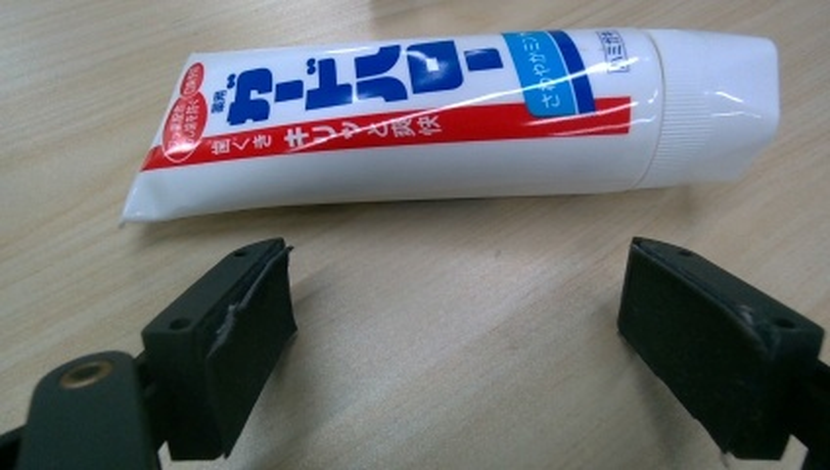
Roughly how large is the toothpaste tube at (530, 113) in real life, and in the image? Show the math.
Physical size: about 15.2 cm
Edges: (156, 138), (777, 98)
Size in pixels = sqrt((777 - 156)^2 + (138 - 98)^2) = 622 px
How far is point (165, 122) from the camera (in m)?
0.114
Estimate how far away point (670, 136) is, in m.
0.097
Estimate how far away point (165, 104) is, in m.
0.138
